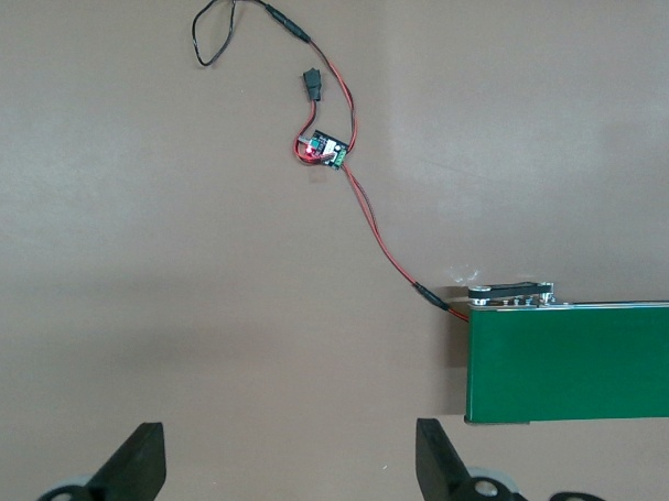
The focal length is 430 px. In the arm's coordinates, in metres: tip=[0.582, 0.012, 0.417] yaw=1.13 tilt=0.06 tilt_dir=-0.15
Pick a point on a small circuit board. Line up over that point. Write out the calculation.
Small circuit board: pixel (322, 145)
Where the gripper would land: (307, 269)
Error right in the picture ≈ 0.025 m
Error up in the picture ≈ 0.163 m
Picture right, in the arm's axes = (cos(yaw), sin(yaw)) = (cos(1.13), sin(1.13)) = (0.427, 0.904)
Picture up, in the arm's axes = (-sin(yaw), cos(yaw)) = (-0.904, 0.427)
Move = error right × picture right + error up × picture up = 0.025 × (0.427, 0.904) + 0.163 × (-0.904, 0.427) = (-0.137, 0.092) m
Target = tip + move = (0.582, 0.012) + (-0.137, 0.092) = (0.445, 0.104) m
Length of the move = √((-0.137)² + 0.092²) = 0.165 m
Lined up before moving (within 0.02 m)? 0.165 ≥ 0.02, so no
